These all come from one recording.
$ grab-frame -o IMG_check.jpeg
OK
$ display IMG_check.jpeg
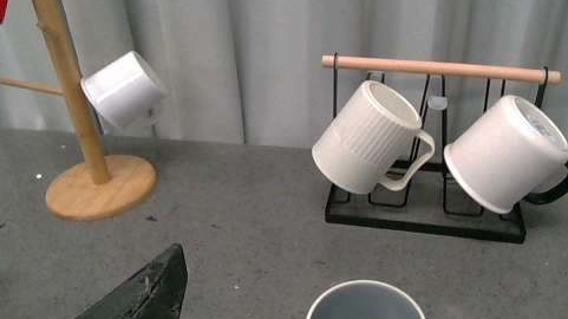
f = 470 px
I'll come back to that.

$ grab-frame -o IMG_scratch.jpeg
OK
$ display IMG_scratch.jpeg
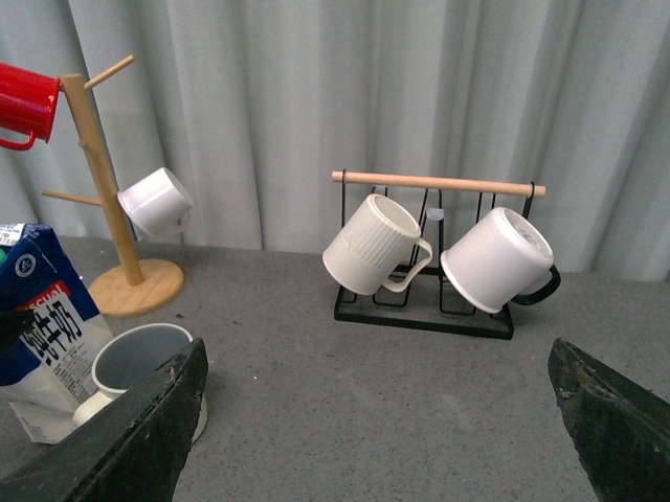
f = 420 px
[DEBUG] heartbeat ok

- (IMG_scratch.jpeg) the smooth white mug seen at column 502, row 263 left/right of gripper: right
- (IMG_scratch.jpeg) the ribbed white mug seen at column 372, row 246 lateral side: right
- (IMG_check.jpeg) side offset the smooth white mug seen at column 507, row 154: 15.6 cm to the right
